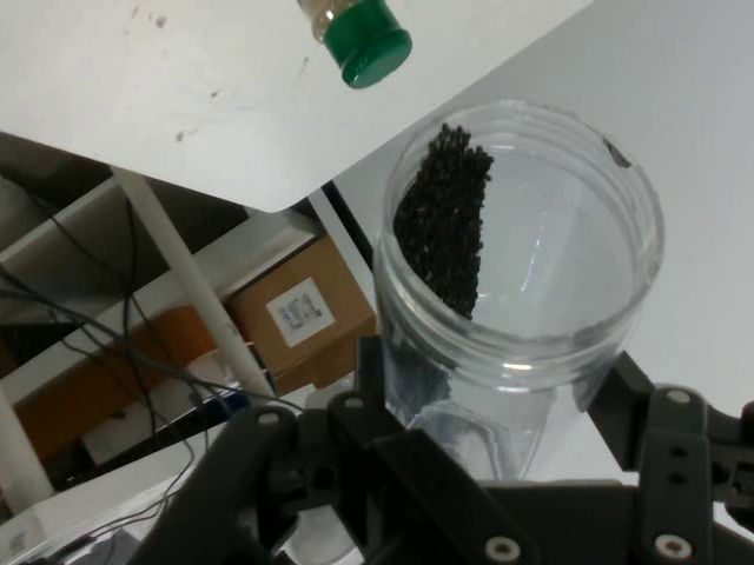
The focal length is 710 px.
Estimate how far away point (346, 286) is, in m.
1.293
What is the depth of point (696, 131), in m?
0.915
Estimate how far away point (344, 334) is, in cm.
129.4
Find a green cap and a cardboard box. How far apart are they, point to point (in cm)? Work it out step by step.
Green cap: pixel (368, 41), depth ≈ 31.1 cm
Cardboard box: pixel (304, 314), depth ≈ 131.4 cm
Offset across the image ≈ 21.2 cm
Depth offset = 131.4 - 31.1 = 100.3 cm
Distance = sqrt(offset across the image^2 + depth offset^2) = sqrt(21.2^2 + 100.3^2) = 102.5 cm
